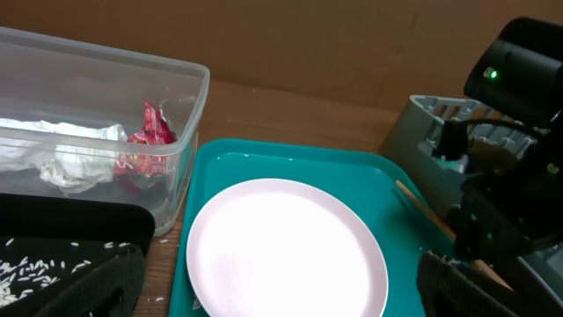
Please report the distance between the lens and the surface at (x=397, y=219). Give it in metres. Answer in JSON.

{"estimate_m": 0.361}

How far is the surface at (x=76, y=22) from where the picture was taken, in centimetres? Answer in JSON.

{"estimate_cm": 51.9}

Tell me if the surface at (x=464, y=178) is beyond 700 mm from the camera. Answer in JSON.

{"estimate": false}

